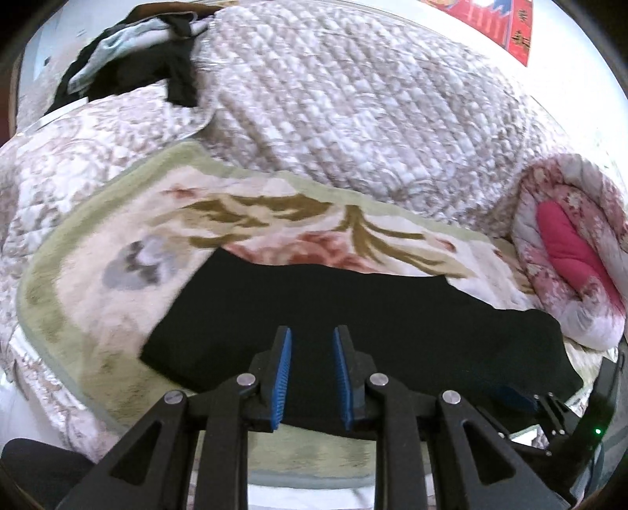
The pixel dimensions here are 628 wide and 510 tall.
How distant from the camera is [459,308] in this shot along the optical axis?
0.28 m

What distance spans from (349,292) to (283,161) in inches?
13.45

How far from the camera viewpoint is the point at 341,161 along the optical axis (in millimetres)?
473

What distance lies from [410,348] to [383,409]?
0.18 meters

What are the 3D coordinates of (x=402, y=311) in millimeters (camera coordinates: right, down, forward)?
(106, 48, 261)

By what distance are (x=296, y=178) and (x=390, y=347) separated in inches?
13.92

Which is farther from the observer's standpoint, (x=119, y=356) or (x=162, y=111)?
(x=162, y=111)

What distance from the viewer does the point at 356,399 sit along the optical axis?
71 millimetres

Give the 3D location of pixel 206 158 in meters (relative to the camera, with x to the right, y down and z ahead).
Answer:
(-0.214, -0.231, 0.429)

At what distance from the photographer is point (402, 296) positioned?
27.8cm

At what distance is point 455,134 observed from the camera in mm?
409

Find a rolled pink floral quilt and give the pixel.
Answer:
[565,251]

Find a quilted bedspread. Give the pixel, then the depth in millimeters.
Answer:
(353, 110), 432 millimeters

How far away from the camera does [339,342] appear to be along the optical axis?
0.10 m

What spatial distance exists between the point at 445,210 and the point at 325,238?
1.235 feet

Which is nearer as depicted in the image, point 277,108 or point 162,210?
point 162,210

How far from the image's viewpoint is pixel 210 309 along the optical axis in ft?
0.68

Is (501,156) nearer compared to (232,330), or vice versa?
(232,330)

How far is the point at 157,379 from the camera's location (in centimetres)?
15.1
